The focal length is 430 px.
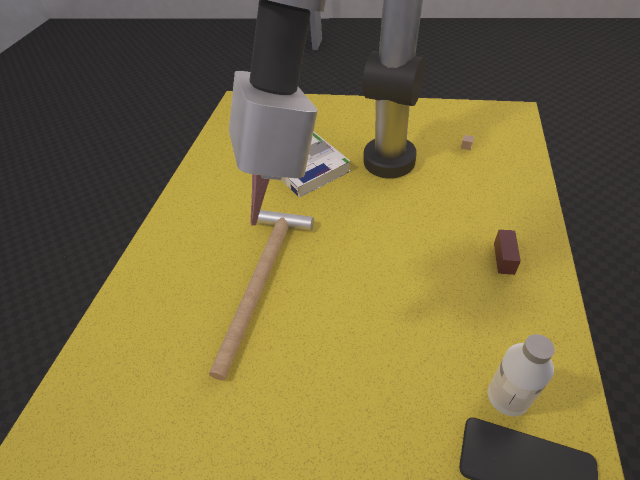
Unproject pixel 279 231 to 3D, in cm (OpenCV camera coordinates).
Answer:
(-7.3, -1.5, 78.6)

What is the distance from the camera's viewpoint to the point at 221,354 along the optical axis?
0.629 metres

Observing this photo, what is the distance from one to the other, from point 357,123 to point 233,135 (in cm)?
68.1

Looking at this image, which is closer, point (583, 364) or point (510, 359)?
point (510, 359)

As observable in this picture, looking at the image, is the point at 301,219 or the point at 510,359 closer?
the point at 510,359

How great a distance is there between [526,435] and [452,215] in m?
0.398

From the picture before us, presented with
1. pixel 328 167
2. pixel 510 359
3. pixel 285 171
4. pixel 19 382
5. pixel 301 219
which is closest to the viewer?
pixel 285 171

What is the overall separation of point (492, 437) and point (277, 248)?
43.5 centimetres

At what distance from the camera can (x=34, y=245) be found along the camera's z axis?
1.771 metres

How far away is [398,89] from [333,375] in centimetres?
48.8

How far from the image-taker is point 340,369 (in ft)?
2.059

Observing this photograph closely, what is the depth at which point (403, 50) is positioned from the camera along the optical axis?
727mm

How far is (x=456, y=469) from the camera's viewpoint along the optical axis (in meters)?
0.531

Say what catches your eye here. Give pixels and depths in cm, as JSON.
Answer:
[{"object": "bottle", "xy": [522, 375], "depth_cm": 49.6}, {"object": "hammer", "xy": [256, 286], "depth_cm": 70.8}, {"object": "block", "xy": [507, 252], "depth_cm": 70.2}, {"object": "phone", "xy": [519, 456], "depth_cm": 52.7}]

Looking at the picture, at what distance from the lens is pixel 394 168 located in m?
0.872

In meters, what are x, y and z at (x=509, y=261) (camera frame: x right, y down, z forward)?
(0.303, 0.034, 0.692)

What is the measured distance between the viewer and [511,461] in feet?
1.721

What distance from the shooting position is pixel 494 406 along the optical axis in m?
0.575
